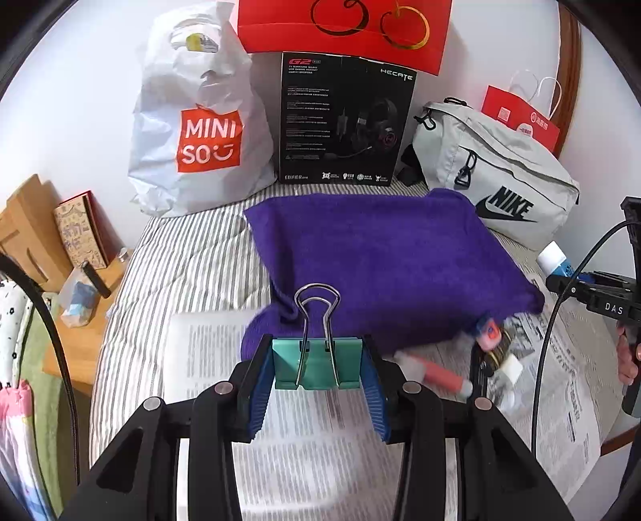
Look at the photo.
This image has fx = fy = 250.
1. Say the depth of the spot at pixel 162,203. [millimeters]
Somewhere near 310 millimeters.
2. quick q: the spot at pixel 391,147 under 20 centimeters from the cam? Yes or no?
no
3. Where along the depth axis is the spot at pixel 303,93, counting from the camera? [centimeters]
Maybe 28.6 centimeters.
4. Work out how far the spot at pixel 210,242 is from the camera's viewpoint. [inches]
Approximately 12.1 inches.
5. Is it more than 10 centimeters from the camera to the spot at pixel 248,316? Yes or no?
yes
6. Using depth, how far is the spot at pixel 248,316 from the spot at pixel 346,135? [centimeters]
Best guess: 31.4 centimeters.
